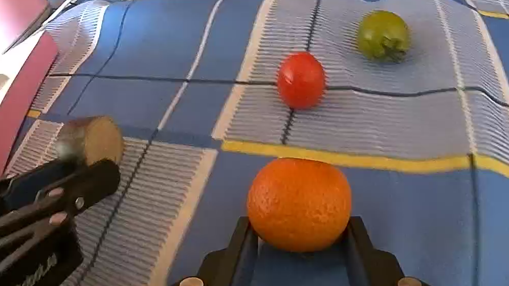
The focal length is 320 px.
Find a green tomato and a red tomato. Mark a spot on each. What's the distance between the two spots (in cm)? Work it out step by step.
Green tomato: at (382, 35), depth ≈ 16.8 cm
Red tomato: at (301, 80), depth ≈ 15.4 cm
Offset across the image ≈ 5.6 cm
Depth offset = 16.8 − 15.4 = 1.4 cm
Distance = √(offset across the image² + depth offset²) = √(5.6² + 1.4²) = 5.8 cm
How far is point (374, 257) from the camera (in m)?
0.090
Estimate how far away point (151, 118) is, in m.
0.176
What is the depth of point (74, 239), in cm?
8.2
